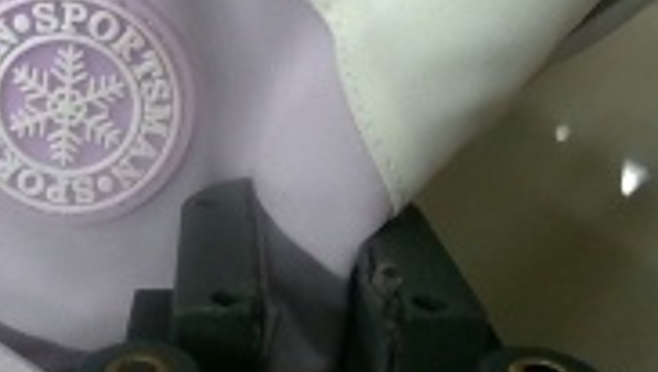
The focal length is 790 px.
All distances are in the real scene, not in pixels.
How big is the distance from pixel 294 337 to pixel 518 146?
0.13 meters

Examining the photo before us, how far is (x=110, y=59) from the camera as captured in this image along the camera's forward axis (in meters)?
0.09

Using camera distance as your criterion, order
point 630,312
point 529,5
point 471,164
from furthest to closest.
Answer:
1. point 471,164
2. point 630,312
3. point 529,5

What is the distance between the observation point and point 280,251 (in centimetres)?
9.7

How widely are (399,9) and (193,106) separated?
0.087ft

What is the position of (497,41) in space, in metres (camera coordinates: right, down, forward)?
(0.018, -0.016, 0.091)

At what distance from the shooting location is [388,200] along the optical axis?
0.316 ft

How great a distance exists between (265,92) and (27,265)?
3.9cm

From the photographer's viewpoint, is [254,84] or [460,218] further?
[460,218]

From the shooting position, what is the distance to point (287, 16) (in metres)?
0.09

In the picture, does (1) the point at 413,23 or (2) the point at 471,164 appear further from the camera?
(2) the point at 471,164

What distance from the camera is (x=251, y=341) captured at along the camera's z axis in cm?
7.4

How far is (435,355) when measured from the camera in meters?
0.08

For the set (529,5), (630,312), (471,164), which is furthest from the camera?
(471,164)

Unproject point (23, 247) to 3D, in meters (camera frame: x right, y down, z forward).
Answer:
(-0.040, 0.008, 0.097)

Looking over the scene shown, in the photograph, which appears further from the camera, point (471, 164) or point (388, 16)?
point (471, 164)

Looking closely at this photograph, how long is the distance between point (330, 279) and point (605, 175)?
5.14 inches

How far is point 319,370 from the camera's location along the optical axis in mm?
97

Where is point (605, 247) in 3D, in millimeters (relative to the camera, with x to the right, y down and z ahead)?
(66, 15, 200)

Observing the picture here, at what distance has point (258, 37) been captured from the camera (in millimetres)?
94

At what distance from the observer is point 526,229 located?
20.6 centimetres

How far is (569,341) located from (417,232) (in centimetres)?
11.1
